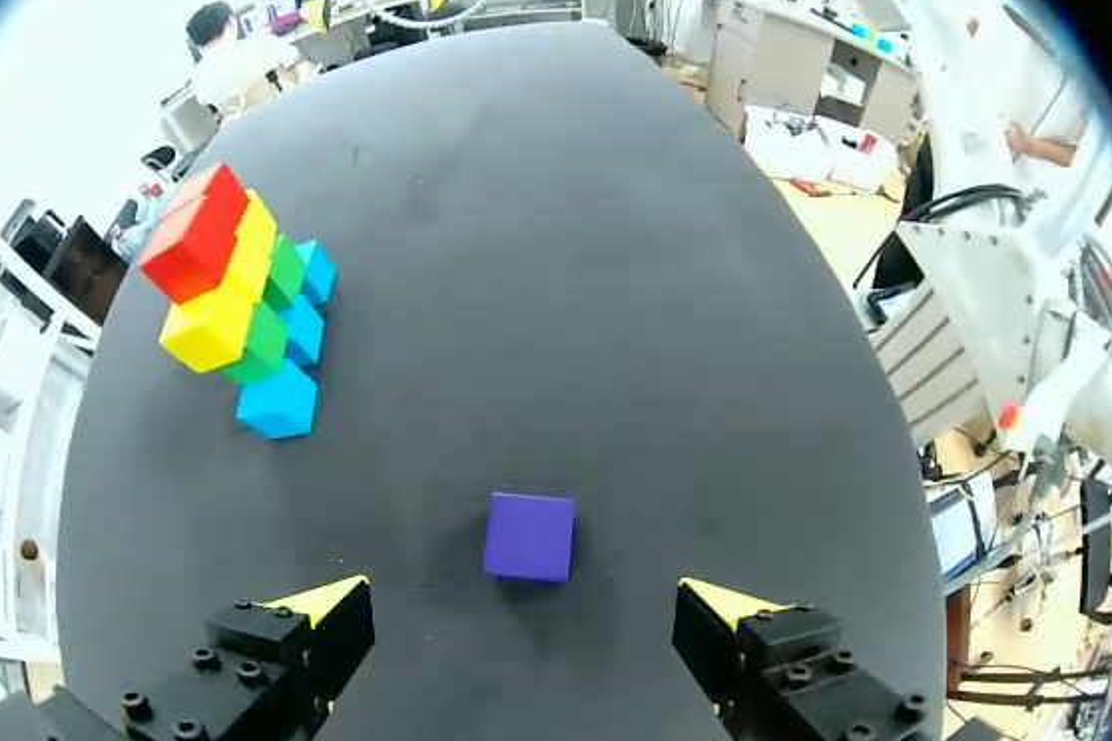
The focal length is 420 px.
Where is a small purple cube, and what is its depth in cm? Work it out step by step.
Position in the image: (531, 526)
Edge pixels: (486, 534), (571, 541)
Size in pixels = sqrt((571 - 486)**2 + (541 - 534)**2) = 85 px
Real size ~ 3.0 cm
Distance = focal length * real size / size in pixels = 420 * 3.0 / 85 = 14.8 cm
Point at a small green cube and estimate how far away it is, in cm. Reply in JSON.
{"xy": [260, 361], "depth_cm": 16.7}
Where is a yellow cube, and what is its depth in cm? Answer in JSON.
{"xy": [204, 333], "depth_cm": 13.1}
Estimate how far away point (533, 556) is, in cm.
14.2
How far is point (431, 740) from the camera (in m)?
0.144
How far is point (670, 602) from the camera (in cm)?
15.8
